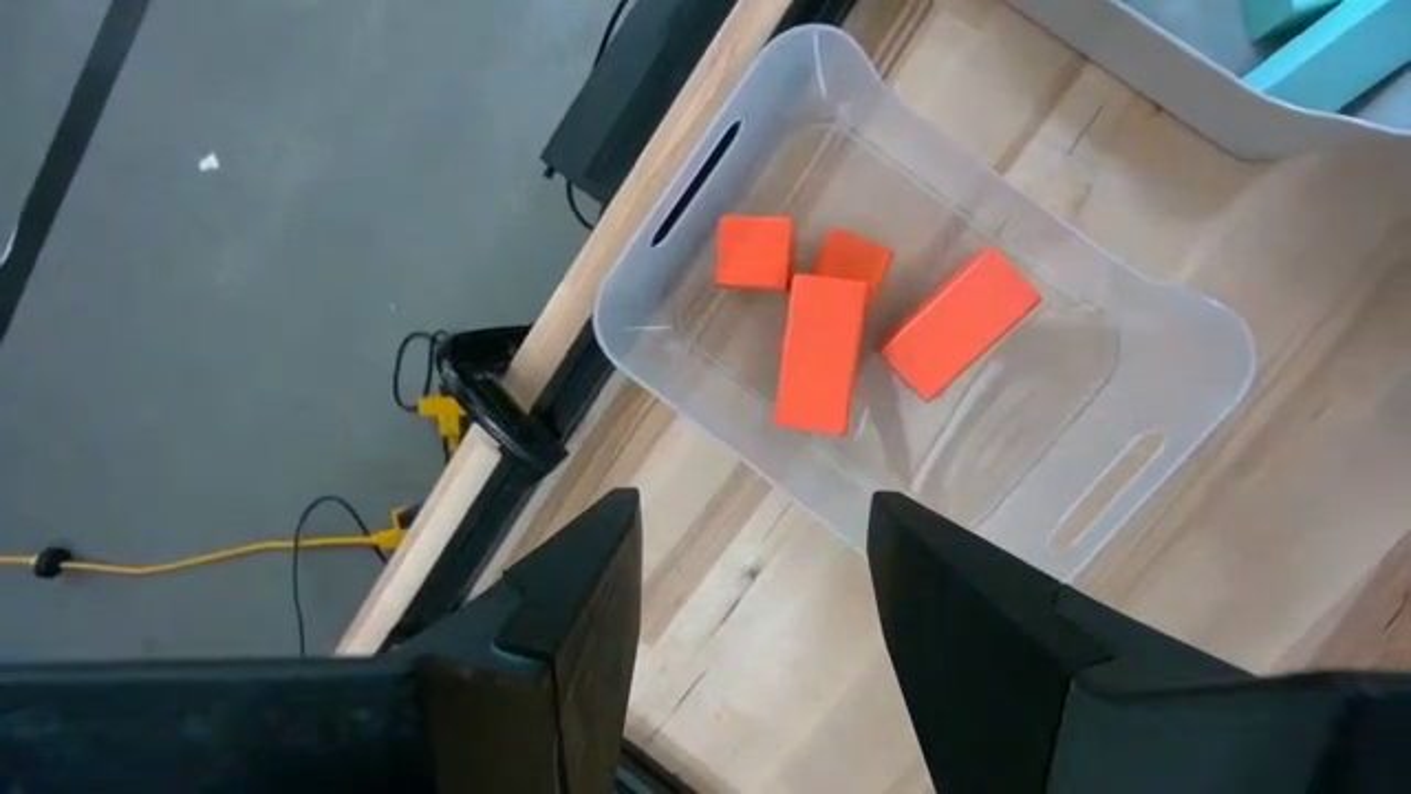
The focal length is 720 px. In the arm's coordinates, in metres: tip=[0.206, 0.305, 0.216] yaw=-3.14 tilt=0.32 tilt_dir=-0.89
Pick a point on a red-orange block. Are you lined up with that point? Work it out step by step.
Red-orange block: pixel (982, 301)
Going straight down, the gripper lands at: (833, 403)
Error right in the picture ≈ 0.058 m
Error up in the picture ≈ 0.042 m
Picture right, in the arm's axes = (cos(yaw), sin(yaw)) = (cos(-3.14), sin(-3.14)) = (-1.000, -0.002)
Picture up, in the arm's axes = (-sin(yaw), cos(yaw)) = (0.002, -1.000)
Move = error right * picture right + error up * picture up = 0.058 * (-1.000, -0.002) + 0.042 * (0.002, -1.000) = (-0.058, -0.042) m
Target = tip + move = (0.206, 0.305) + (-0.058, -0.042) = (0.148, 0.263) m
Distance to move = sqrt((-0.058)^2 + (-0.042)^2) = 0.072 m
Lined up (within 0.02 m)? 0.072 >= 0.02, so no
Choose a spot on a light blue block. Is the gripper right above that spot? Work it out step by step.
Light blue block: pixel (1350, 51)
Going straight down, the gripper lands at: (833, 403)
Error right in the picture ≈ 0.177 m
Error up in the picture ≈ 0.127 m
Picture right, in the arm's axes = (cos(yaw), sin(yaw)) = (cos(-3.14), sin(-3.14)) = (-1.000, -0.002)
Picture up, in the arm's axes = (-sin(yaw), cos(yaw)) = (0.002, -1.000)
Move = error right * picture right + error up * picture up = 0.177 * (-1.000, -0.002) + 0.127 * (0.002, -1.000) = (-0.177, -0.127) m
Target = tip + move = (0.206, 0.305) + (-0.177, -0.127) = (0.029, 0.178) m
Distance to move = sqrt((-0.177)^2 + (-0.127)^2) = 0.218 m
Lined up (within 0.02 m)? 0.218 >= 0.02, so no
